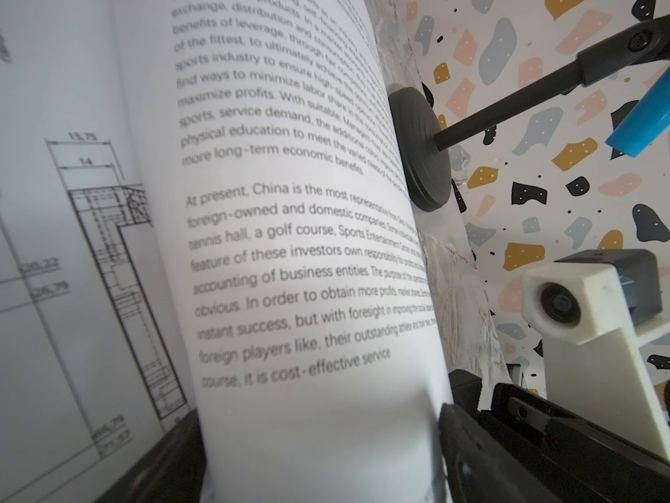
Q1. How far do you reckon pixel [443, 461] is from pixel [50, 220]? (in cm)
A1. 13.8 cm

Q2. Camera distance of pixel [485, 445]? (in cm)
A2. 7.1 cm

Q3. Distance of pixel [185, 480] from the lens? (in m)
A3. 0.075 m

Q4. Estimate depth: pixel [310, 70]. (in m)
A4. 0.095 m

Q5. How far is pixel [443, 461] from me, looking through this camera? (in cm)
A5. 9.2 cm

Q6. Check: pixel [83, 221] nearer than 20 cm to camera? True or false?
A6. true

